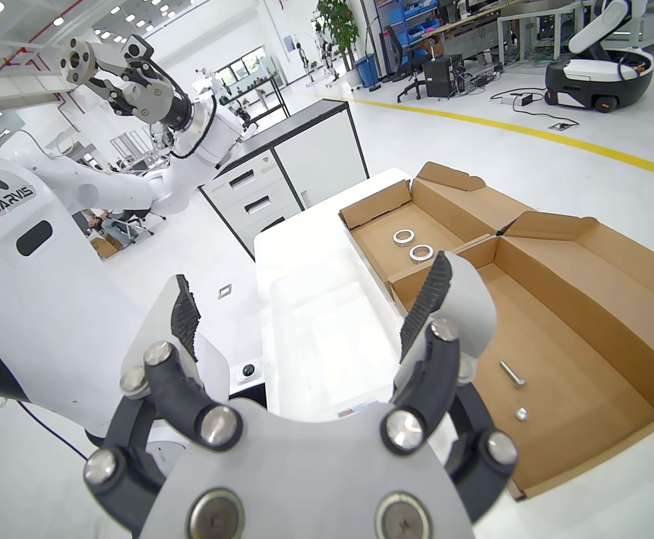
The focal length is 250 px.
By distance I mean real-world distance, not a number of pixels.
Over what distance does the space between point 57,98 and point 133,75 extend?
768.6 cm

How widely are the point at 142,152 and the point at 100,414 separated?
6654 mm

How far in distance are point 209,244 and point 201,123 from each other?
2.487 meters

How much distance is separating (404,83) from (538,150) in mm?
3244

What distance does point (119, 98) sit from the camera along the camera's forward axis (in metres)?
0.352

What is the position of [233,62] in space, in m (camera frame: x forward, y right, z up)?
(5.065, -1.714, 4.211)

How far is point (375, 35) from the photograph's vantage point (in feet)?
13.611

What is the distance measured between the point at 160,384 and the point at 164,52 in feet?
23.209

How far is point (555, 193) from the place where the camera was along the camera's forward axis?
1.350 m

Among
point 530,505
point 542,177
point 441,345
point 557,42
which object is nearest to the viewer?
point 441,345

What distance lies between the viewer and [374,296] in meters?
0.520

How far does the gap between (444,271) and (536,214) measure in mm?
497

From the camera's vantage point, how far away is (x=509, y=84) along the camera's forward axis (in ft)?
8.364

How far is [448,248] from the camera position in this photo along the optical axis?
0.535 metres

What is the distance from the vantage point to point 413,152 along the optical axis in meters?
2.376

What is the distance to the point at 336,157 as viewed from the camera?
43.98 inches

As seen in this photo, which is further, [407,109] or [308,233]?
[407,109]

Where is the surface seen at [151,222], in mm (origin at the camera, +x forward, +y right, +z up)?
(4425, -2940, 697)

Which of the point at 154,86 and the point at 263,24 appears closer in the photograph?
the point at 154,86

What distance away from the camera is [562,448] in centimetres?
25.3

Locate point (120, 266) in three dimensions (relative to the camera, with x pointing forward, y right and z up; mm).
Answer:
(3437, -2732, -74)

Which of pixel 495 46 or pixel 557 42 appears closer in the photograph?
pixel 557 42

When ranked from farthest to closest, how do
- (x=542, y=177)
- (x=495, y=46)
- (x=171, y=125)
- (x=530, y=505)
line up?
(x=495, y=46) → (x=542, y=177) → (x=171, y=125) → (x=530, y=505)
